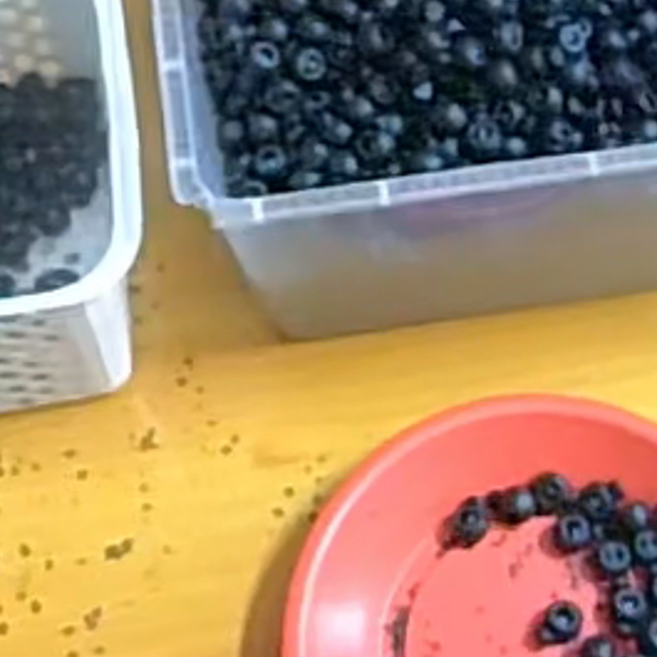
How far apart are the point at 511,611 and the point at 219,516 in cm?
12.6

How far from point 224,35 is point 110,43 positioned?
0.162ft

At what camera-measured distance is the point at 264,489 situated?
0.592 m

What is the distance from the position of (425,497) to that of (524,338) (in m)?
0.101

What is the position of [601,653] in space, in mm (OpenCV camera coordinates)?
(108, 128, 548)

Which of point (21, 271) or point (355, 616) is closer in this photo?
point (355, 616)

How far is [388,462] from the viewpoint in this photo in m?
0.570

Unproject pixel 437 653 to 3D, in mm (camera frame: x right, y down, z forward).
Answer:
(44, 128, 557)

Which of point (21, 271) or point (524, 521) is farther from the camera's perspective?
point (21, 271)

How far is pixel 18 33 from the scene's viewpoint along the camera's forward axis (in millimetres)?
663

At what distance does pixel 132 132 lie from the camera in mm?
542

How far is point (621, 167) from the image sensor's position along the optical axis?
0.497 meters

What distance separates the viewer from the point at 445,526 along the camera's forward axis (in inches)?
22.70

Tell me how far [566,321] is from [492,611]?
148 millimetres

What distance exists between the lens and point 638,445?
0.574m

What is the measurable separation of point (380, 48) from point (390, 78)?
0.013 metres

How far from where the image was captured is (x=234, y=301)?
0.633 meters

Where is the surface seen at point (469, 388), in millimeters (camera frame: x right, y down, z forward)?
(63, 27, 622)

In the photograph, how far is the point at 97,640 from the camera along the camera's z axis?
56.8cm

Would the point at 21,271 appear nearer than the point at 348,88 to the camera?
No

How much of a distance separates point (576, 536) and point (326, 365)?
0.136m
